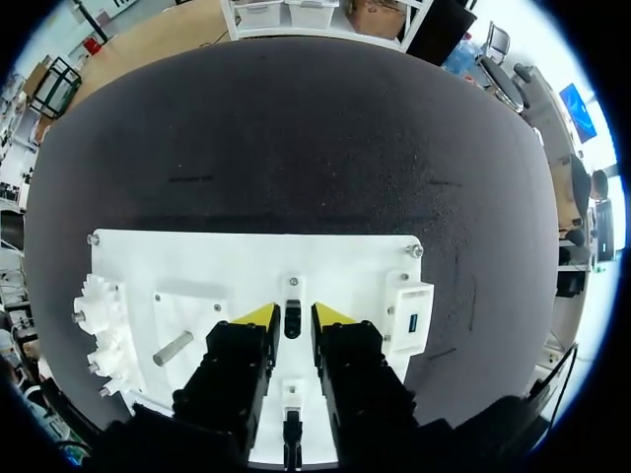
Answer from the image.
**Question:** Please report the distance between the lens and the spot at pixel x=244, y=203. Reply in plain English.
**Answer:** In camera coordinates, the spot at pixel x=244, y=203 has a depth of 140 mm.

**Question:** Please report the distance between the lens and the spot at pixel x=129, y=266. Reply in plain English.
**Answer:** In camera coordinates, the spot at pixel x=129, y=266 has a depth of 125 mm.

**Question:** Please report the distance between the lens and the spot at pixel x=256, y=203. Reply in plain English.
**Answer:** In camera coordinates, the spot at pixel x=256, y=203 has a depth of 141 mm.

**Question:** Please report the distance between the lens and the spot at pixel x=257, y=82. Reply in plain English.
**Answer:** In camera coordinates, the spot at pixel x=257, y=82 has a depth of 149 mm.

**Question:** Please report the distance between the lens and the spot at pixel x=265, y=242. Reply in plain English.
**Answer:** In camera coordinates, the spot at pixel x=265, y=242 has a depth of 132 mm.

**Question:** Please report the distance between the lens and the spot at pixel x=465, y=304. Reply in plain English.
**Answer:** In camera coordinates, the spot at pixel x=465, y=304 has a depth of 143 mm.

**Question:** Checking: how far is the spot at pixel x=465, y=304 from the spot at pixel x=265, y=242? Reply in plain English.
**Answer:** A straight line from the spot at pixel x=465, y=304 to the spot at pixel x=265, y=242 would be 186 mm long.

